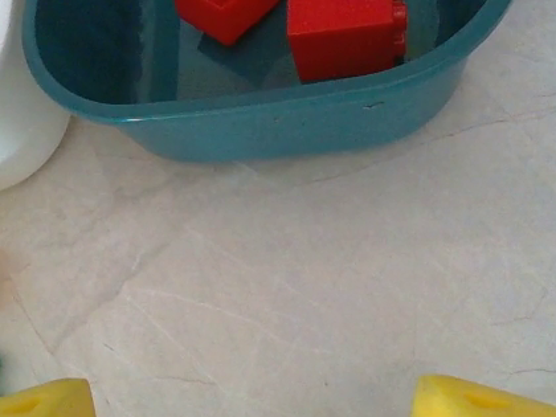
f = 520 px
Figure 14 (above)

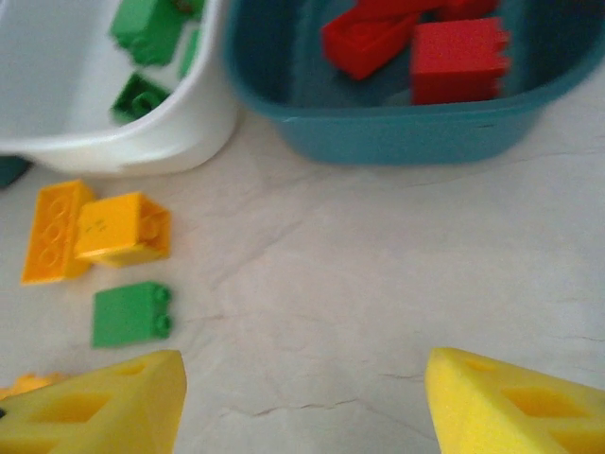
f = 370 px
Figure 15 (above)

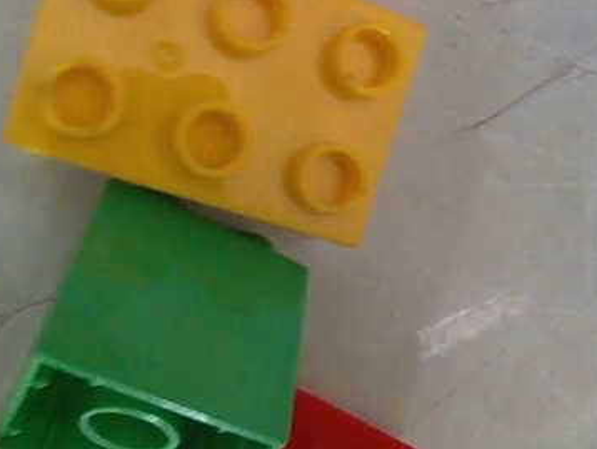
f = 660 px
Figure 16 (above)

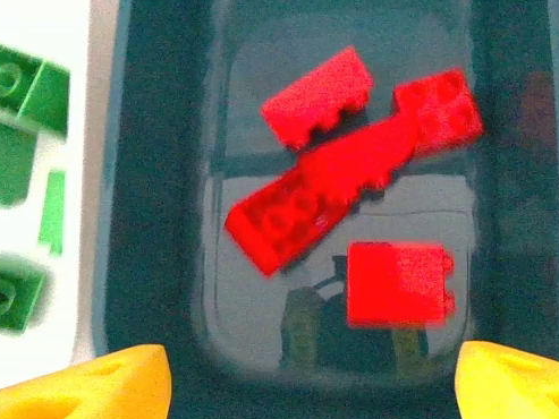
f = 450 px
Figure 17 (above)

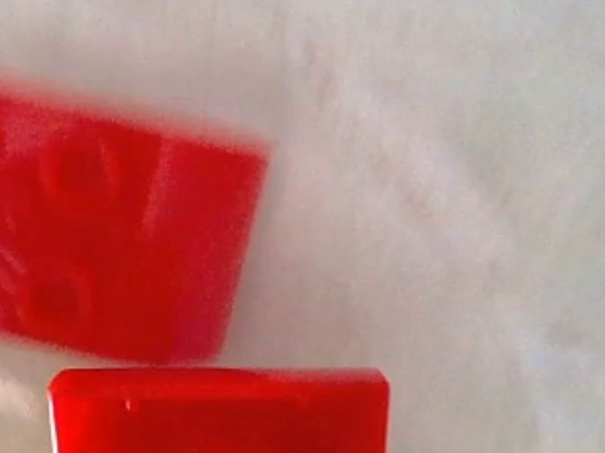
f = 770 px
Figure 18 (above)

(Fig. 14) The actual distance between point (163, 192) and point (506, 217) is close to thirteen centimetres.
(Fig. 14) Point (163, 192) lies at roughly twenty-two centimetres from the camera.
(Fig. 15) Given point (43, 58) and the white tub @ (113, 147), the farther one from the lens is point (43, 58).
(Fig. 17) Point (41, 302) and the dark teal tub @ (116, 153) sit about eleven centimetres from each other.
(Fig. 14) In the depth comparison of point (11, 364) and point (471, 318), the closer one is point (471, 318).
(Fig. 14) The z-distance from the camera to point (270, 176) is twenty-one centimetres.
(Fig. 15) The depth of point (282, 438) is eighteen centimetres.
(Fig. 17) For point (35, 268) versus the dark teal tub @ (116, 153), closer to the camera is the dark teal tub @ (116, 153).
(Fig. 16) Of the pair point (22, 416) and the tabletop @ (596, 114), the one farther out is the tabletop @ (596, 114).
